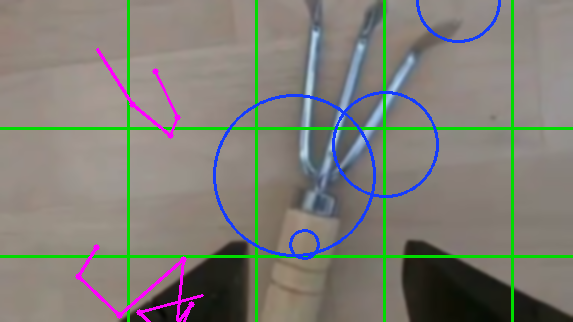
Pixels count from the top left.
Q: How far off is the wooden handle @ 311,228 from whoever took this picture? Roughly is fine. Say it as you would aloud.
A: sixteen centimetres
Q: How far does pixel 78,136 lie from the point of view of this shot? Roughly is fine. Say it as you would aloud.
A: seventeen centimetres
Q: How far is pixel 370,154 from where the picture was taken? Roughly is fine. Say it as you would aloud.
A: sixteen centimetres
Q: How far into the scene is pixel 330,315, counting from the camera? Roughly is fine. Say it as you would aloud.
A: seventeen centimetres
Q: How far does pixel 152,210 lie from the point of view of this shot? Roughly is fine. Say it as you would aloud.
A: seventeen centimetres
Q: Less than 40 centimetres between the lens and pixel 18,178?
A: yes
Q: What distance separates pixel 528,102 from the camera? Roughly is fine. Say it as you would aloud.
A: sixteen centimetres
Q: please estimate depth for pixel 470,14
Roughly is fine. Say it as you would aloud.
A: sixteen centimetres
